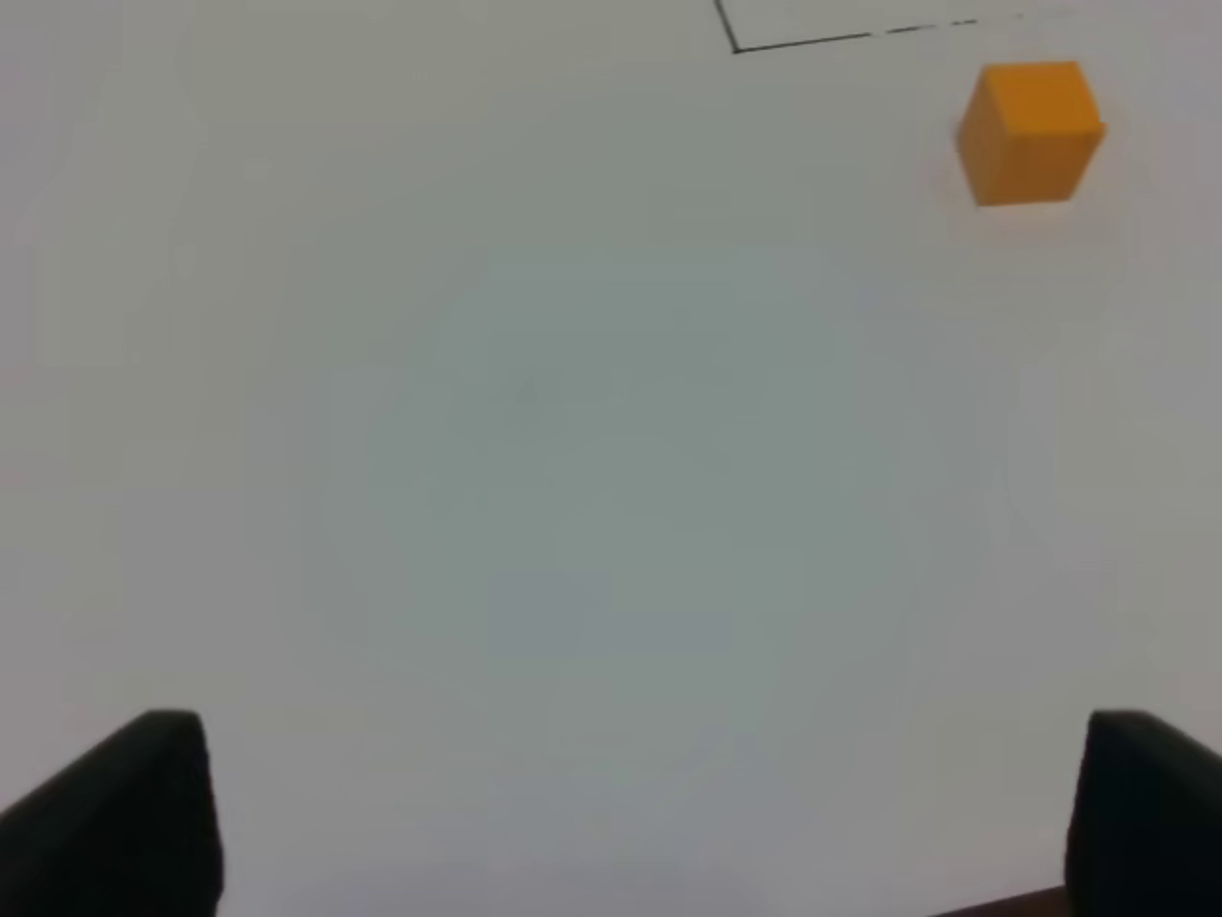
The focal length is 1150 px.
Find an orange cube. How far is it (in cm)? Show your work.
Position in the image: (1030, 130)
Edge pixels: (958, 136), (1101, 130)
Size in the image = sqrt((1101 - 958)^2 + (136 - 130)^2) = 143 px
Actual size: about 5.5 cm
Distance from the camera = focal length * actual size / size in the image = 1150 * 5.5 / 143 = 44.2 cm
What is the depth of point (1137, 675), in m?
0.344
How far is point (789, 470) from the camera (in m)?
0.381
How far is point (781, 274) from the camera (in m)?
0.430
